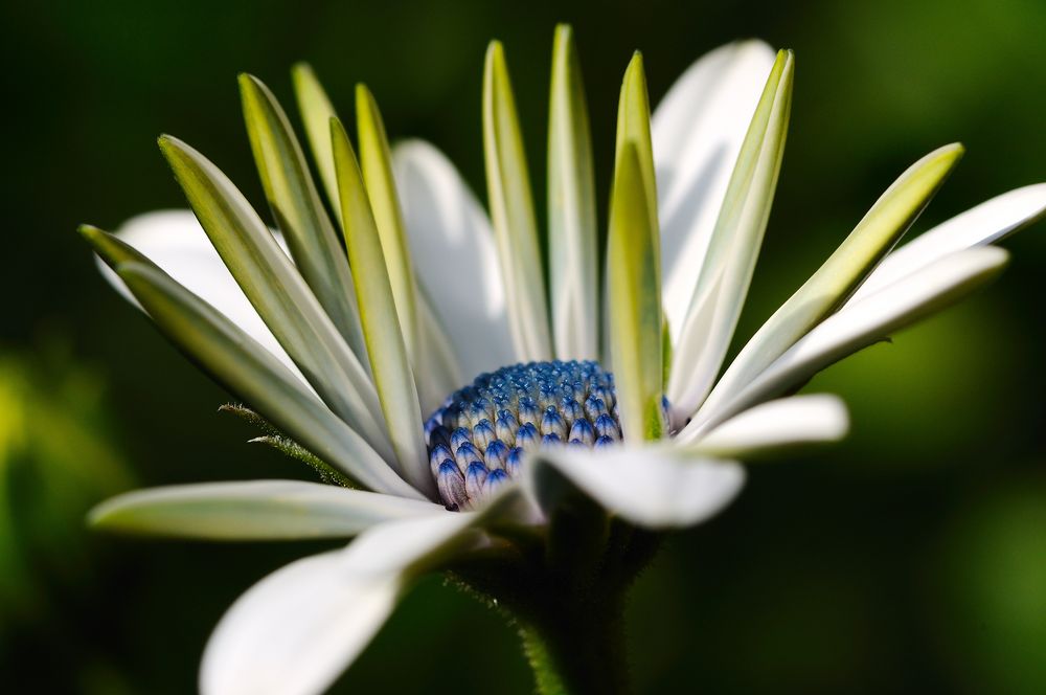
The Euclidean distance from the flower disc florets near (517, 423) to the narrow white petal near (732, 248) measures 17 millimeters.
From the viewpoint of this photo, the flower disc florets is 121 millimeters away.
